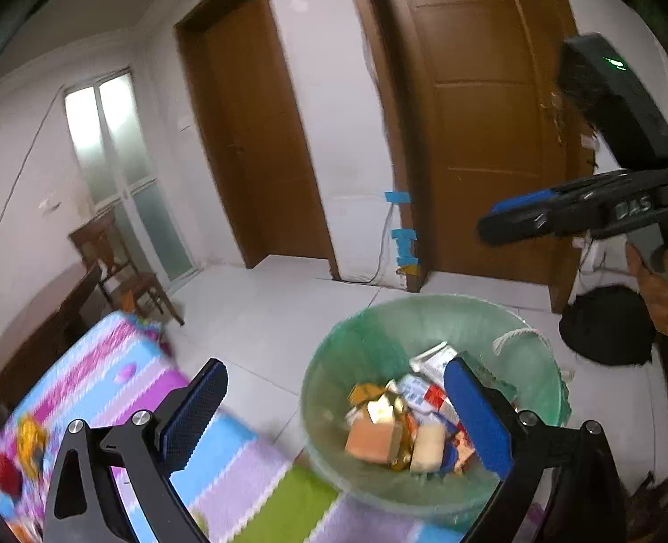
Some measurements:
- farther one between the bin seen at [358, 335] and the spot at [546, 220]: The bin seen at [358, 335].
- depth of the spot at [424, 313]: 27 cm.
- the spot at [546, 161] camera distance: 80 cm.
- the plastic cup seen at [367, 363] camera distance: Can't see any plastic cup.
